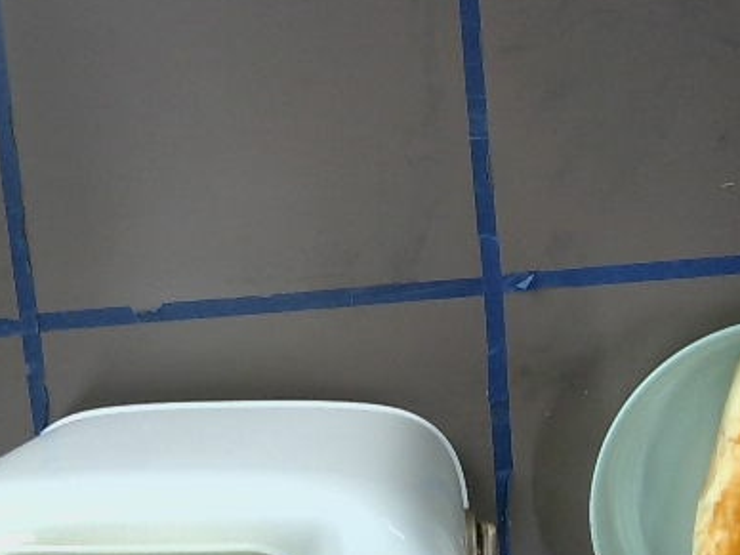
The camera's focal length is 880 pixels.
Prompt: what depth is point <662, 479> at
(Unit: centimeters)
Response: 45.7 centimeters

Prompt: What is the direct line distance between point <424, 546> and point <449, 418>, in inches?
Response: 5.9 inches

